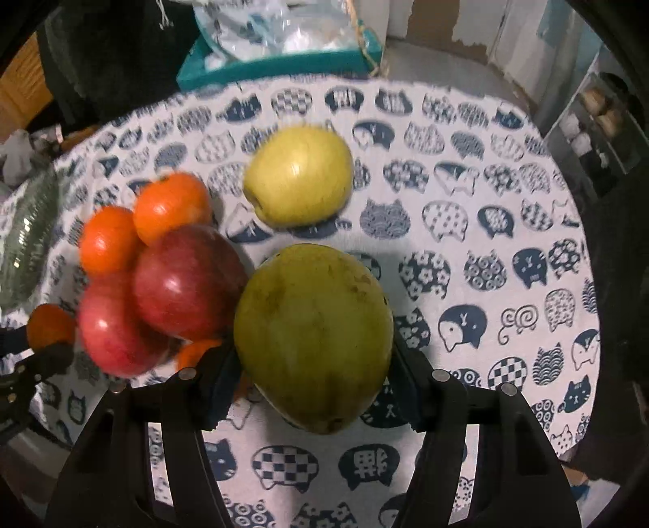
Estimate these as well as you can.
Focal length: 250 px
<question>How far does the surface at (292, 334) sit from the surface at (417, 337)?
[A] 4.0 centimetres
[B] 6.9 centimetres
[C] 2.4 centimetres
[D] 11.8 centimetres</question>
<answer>D</answer>
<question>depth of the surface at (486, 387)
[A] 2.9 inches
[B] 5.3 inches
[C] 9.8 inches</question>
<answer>B</answer>
